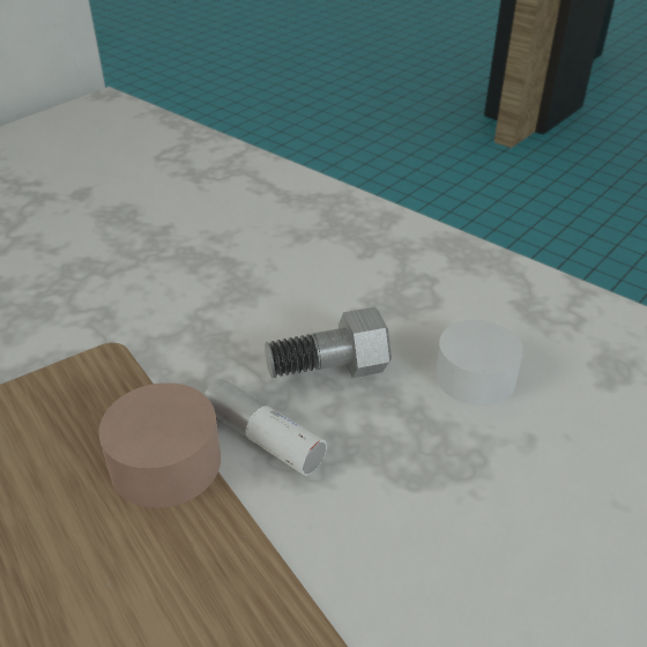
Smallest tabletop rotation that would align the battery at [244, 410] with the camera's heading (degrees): 51
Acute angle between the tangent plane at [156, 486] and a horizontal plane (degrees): 90
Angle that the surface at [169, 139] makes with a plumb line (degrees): 90
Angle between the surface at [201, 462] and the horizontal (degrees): 90
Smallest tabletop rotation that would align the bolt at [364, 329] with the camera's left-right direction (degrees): 15
